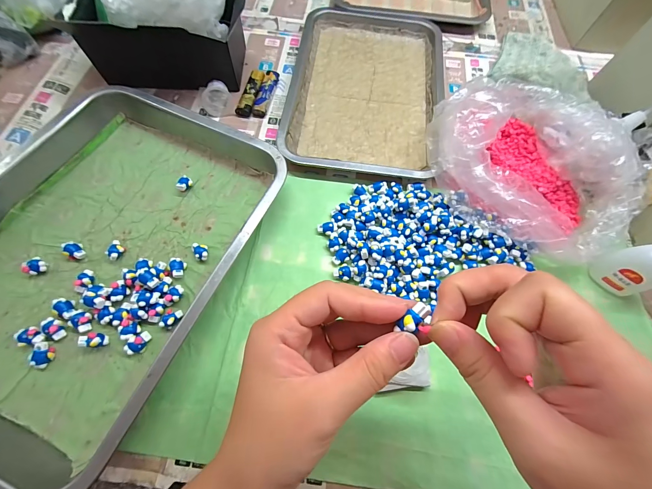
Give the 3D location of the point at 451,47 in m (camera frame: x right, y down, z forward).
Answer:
(0.204, -0.321, 0.465)

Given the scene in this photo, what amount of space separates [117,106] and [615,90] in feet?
2.184

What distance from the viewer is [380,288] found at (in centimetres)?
28.0

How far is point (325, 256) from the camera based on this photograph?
31.1cm

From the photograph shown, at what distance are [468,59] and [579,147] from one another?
25.0cm

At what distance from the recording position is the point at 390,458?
24.0 centimetres

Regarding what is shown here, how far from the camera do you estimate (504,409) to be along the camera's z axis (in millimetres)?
120

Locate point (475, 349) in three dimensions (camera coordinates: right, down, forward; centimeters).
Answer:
(6.9, 4.9, 13.2)

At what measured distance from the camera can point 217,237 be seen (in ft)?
1.031

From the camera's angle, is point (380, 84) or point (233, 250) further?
point (380, 84)

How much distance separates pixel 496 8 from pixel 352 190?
480 millimetres

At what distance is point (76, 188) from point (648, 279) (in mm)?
603

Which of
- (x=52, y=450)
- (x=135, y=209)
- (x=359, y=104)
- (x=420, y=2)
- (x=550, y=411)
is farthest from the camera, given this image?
(x=420, y=2)

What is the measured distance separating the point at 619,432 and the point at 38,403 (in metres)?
0.385

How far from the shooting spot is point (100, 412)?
242 millimetres

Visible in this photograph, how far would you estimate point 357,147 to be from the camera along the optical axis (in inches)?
14.74

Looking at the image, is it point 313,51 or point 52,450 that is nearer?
point 52,450

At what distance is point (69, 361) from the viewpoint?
26.0 centimetres

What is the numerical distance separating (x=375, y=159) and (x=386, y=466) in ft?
1.052

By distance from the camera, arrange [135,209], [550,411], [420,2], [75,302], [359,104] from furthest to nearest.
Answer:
[420,2]
[359,104]
[135,209]
[75,302]
[550,411]

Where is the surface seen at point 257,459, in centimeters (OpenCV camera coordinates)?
(-3.1, 9.6, 12.8)

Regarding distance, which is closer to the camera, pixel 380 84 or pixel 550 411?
pixel 550 411

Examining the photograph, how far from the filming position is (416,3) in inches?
19.86
